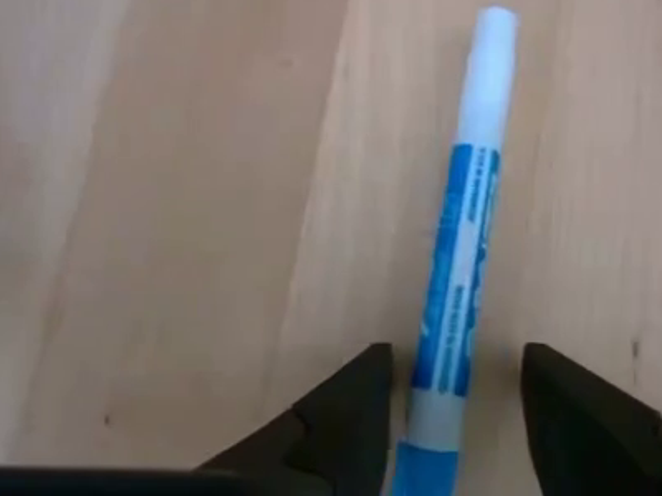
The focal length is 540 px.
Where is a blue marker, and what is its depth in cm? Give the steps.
Location: (452, 271)
Edge pixels: (427, 285), (481, 294)
Span in the image = √((481 - 427)² + (294 - 285)²) = 55 px
Real span ≈ 1.1 cm
Depth = focal length × real span / span in the image = 540 × 1.1 / 55 = 10.8 cm
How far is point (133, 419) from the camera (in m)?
0.106
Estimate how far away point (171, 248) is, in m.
0.109
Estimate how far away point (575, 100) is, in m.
0.118
